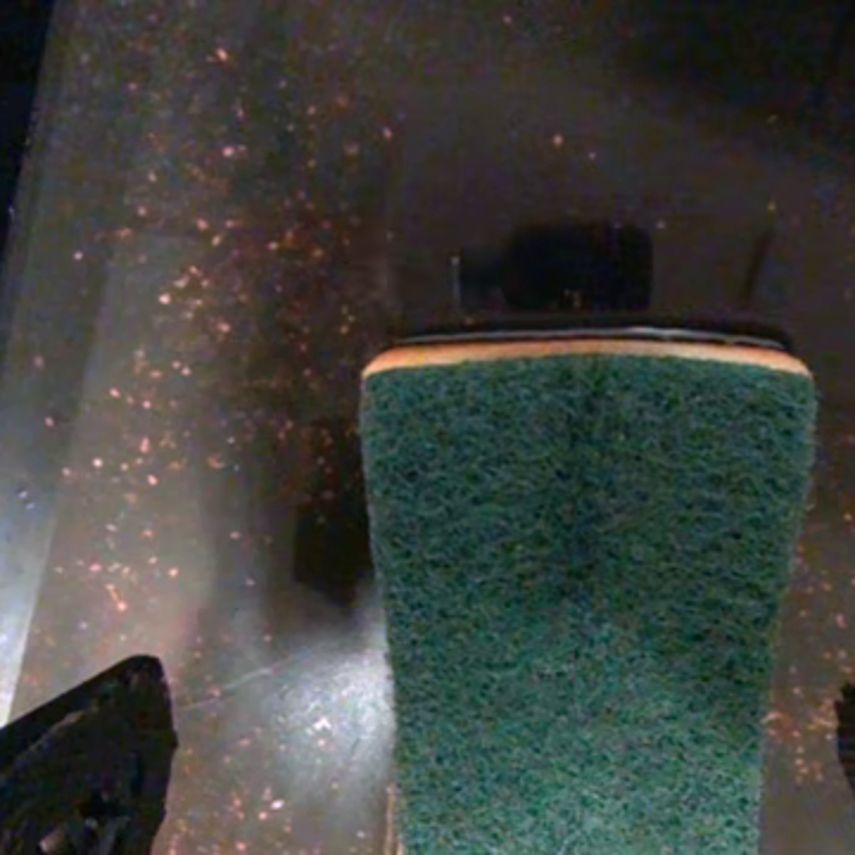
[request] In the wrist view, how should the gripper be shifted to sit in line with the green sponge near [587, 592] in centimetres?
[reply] Right: 1.1 centimetres, then up: 1.3 centimetres
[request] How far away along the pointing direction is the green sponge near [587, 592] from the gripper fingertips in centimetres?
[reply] 0.5 centimetres
